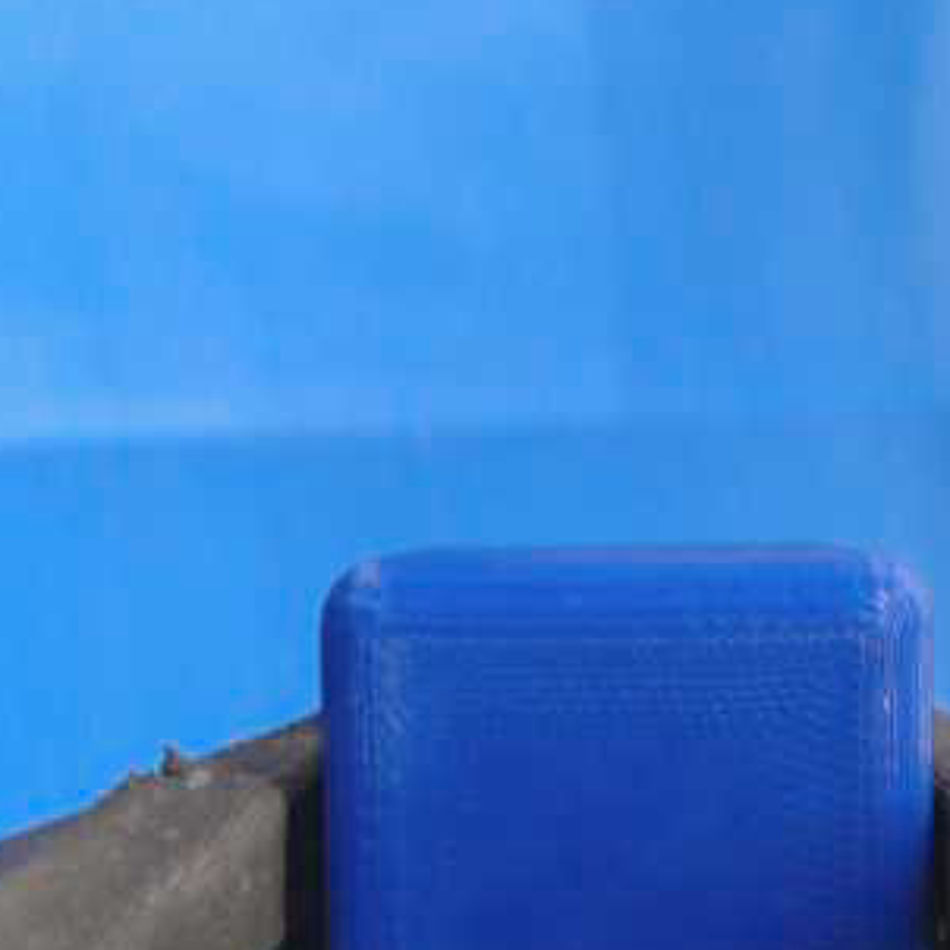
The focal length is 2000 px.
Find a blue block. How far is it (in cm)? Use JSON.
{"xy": [627, 841], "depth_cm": 13.7}
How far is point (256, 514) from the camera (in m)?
0.352
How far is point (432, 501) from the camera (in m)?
0.353
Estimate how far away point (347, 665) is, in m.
0.138
